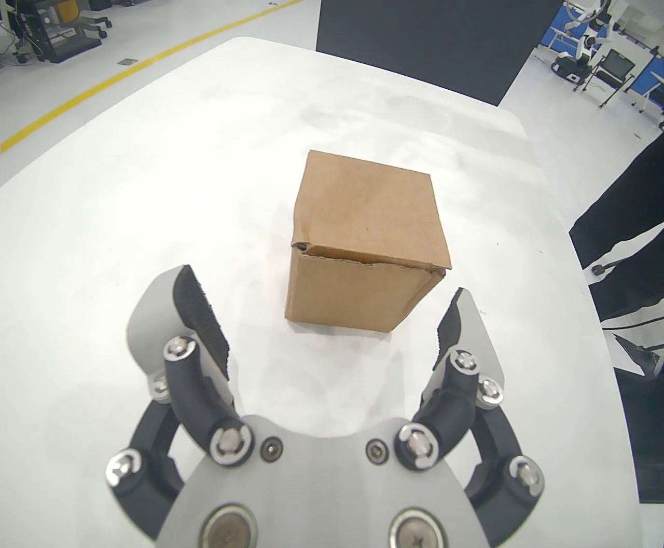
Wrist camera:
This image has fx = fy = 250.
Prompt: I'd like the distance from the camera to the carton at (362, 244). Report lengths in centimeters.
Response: 11.6 centimeters

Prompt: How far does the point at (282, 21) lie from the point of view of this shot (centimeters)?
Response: 286.6 centimeters

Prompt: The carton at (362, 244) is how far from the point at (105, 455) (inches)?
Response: 7.1 inches

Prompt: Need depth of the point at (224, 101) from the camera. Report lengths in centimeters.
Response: 33.2 centimeters

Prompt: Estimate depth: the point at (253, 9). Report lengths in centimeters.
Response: 303.0 centimeters

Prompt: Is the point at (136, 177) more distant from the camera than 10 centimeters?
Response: yes

